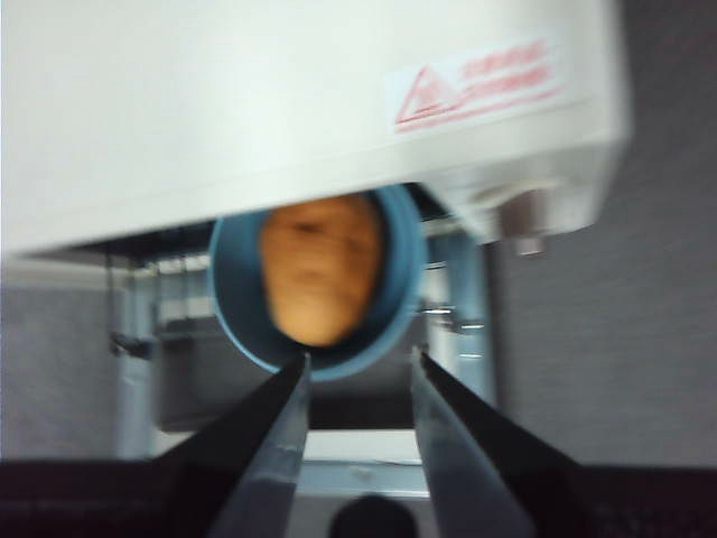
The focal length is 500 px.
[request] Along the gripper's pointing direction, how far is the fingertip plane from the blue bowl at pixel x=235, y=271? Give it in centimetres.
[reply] 15.1 centimetres forward.
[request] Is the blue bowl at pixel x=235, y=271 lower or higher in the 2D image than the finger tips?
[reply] The blue bowl at pixel x=235, y=271 is higher in the 2D image.
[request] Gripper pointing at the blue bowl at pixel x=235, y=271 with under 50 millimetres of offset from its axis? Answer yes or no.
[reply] no
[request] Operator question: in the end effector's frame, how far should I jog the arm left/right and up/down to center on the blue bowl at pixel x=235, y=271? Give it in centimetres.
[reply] It's 7.4 centimetres left and 3.4 centimetres down in the gripper's frame.
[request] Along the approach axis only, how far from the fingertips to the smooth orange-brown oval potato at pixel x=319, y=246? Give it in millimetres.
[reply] It's 117 millimetres.
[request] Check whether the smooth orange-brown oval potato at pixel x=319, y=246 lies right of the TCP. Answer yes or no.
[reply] no
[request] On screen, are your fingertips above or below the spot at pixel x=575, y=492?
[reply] The fingertips appear above the spot at pixel x=575, y=492 in the camera image.
